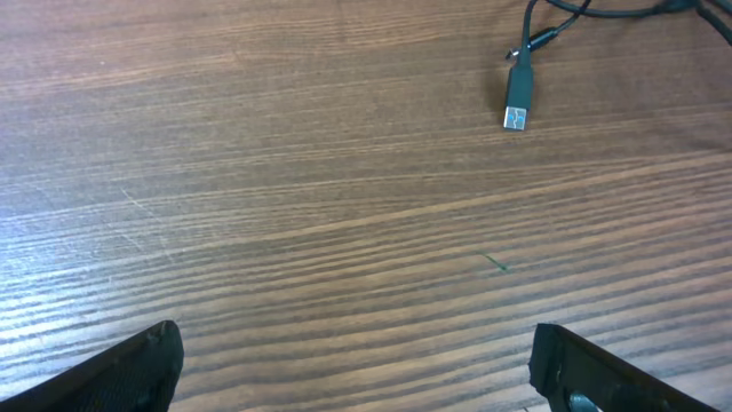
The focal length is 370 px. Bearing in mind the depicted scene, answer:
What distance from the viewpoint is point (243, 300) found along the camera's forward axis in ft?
0.61

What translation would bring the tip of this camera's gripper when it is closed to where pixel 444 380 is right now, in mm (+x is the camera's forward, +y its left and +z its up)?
(78, -39, -47)

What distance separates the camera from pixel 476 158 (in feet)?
0.72

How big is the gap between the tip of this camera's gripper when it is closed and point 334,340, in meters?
0.09

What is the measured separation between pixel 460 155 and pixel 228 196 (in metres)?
0.14

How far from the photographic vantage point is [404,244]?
0.648 ft

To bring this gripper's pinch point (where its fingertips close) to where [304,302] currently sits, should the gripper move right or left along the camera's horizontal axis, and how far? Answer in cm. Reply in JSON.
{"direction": "left", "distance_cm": 2.8}

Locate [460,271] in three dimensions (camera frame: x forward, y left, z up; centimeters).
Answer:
(19.2, -5.1, -3.4)

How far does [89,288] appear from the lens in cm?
18.6

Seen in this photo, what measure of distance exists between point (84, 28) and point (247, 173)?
16.9 cm

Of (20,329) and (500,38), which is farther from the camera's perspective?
(500,38)

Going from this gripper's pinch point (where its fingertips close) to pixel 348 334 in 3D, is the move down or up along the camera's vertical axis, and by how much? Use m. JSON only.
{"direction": "down", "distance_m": 0.028}

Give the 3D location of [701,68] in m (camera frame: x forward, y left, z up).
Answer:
(0.248, -0.229, 0.093)

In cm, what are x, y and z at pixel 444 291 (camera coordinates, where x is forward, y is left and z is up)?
(18.9, -4.2, -4.4)

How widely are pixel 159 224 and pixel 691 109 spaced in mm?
330

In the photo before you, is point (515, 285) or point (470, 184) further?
point (470, 184)

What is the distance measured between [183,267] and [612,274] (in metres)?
0.22

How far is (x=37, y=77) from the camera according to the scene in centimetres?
23.6

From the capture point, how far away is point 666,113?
23.3cm

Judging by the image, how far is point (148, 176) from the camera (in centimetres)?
21.0

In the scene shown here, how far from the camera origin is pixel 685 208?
0.21 meters

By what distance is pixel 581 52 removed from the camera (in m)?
0.25

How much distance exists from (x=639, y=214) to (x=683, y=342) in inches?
2.66

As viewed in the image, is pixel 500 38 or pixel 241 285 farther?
pixel 500 38

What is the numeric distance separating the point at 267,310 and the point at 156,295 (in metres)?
0.06
